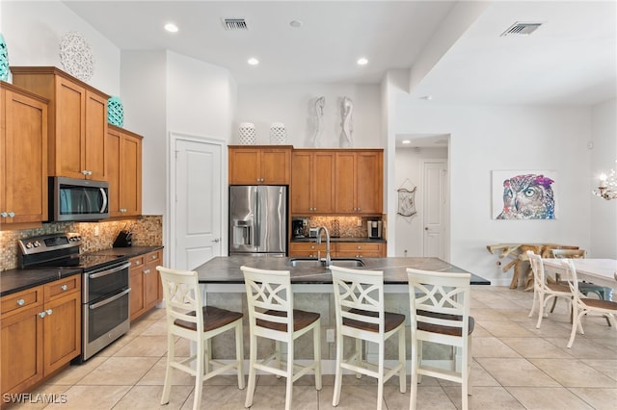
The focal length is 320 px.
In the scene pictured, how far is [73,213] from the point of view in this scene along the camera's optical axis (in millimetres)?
3064

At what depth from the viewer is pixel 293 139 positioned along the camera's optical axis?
18.9 feet

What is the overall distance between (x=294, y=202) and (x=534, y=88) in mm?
4042

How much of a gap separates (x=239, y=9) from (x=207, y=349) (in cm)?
348

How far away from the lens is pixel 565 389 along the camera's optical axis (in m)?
2.62

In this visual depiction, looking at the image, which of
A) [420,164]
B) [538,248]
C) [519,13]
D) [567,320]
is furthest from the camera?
[420,164]

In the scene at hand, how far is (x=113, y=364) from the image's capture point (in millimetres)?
2990

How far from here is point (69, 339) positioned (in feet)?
9.18

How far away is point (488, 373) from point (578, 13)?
3.27m

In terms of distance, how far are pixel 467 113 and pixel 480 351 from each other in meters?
4.19

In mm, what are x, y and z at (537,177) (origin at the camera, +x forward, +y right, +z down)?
(5789, 4100, -492)

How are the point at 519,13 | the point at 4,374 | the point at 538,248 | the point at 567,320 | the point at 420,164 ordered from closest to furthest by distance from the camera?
the point at 4,374, the point at 519,13, the point at 567,320, the point at 538,248, the point at 420,164

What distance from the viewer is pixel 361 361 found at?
255 cm

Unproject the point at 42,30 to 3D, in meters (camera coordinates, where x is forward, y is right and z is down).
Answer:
(3.31, -2.72, -1.79)

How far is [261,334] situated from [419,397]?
4.31ft

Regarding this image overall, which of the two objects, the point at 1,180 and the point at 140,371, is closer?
the point at 1,180

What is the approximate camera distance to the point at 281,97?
18.9ft

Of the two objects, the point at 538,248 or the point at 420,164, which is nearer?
the point at 538,248

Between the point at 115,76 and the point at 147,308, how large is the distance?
10.5 ft

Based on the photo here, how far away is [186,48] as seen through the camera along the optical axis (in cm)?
450

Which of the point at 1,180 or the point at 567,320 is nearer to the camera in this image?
the point at 1,180

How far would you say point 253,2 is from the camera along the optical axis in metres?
3.44

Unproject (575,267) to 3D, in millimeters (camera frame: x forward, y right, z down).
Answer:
(3748, 3091, 721)
